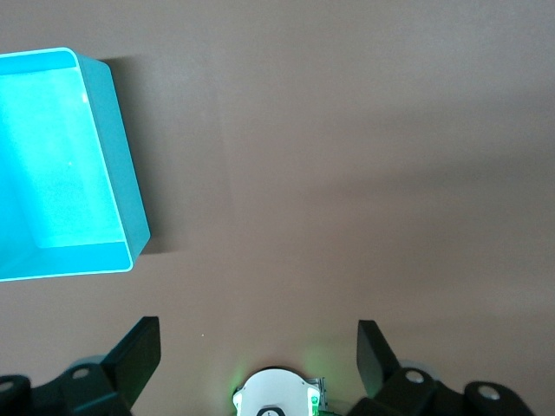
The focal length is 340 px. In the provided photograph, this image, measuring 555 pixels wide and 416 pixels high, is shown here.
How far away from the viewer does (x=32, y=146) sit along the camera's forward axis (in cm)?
56.1

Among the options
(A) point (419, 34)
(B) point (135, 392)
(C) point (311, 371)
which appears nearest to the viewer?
(B) point (135, 392)

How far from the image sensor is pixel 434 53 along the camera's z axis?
1.639ft

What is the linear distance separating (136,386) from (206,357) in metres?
0.630

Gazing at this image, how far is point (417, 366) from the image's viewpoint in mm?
698

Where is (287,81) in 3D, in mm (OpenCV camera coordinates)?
(11, -200, 517)

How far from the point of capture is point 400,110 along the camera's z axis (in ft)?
1.733

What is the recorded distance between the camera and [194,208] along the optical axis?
591mm

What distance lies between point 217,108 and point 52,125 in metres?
0.276

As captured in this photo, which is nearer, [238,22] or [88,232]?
[238,22]

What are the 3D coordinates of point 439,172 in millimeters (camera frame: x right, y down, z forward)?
(266, -65, 560)

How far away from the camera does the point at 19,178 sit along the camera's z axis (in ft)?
1.903

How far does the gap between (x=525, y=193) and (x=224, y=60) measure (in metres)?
0.545

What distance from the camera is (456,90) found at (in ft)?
1.693

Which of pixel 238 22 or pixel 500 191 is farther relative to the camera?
pixel 500 191

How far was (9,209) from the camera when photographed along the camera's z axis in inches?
22.60

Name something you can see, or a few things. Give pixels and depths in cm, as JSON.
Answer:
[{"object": "turquoise bin", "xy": [120, 198], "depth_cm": 50.9}]

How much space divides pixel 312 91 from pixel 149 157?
28.9cm
